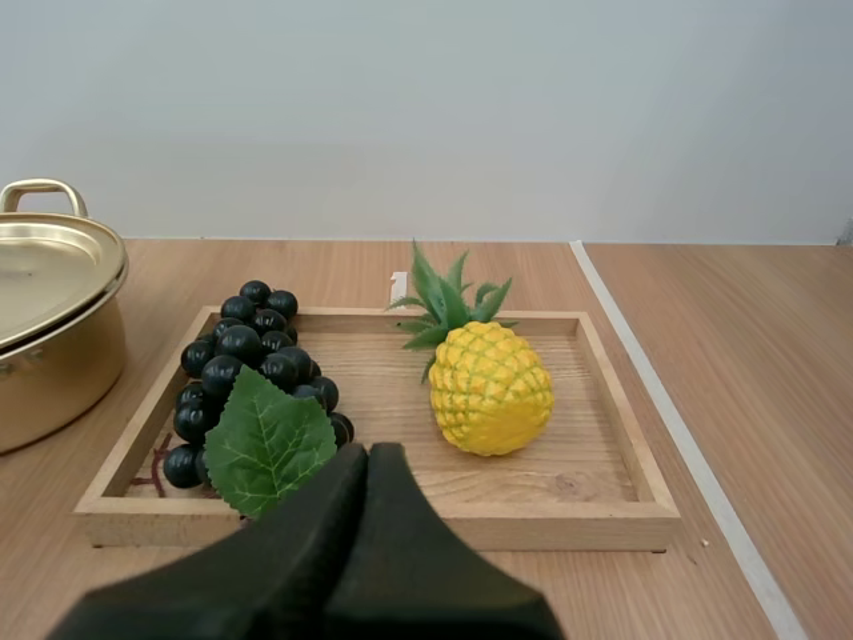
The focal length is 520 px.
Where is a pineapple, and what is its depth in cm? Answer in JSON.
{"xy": [492, 390], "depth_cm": 23.4}
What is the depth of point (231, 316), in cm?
30.6
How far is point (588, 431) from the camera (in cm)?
28.4
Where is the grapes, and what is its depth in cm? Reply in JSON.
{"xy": [247, 352], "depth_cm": 24.9}
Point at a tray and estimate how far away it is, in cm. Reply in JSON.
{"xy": [627, 442], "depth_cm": 26.4}
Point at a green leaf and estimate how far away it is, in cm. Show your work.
Location: (268, 444)
Endpoints: (235, 509), (295, 398)
Apparent size = √((295 - 235)² + (509 - 398)²) = 126 px
True size ≈ 5.0 cm
Depth = focal length · true size / apparent size = 520 · 5.0 / 126 = 20.6 cm
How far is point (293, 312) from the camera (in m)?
0.331
